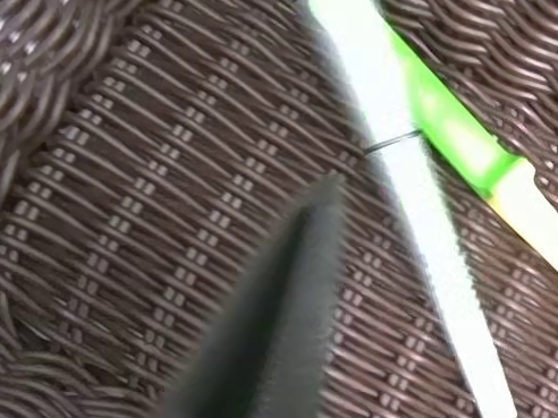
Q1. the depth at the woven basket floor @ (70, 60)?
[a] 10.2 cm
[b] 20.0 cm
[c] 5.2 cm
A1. [b]

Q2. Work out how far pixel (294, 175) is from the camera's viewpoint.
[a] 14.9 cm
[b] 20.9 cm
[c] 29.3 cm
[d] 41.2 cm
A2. [b]

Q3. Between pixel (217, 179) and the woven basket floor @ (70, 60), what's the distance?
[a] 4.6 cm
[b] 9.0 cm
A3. [a]

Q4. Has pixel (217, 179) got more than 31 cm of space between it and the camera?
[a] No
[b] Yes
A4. [a]

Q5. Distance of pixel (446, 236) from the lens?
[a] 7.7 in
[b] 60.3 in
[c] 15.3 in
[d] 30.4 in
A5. [a]

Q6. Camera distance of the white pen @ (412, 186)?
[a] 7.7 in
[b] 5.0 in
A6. [a]

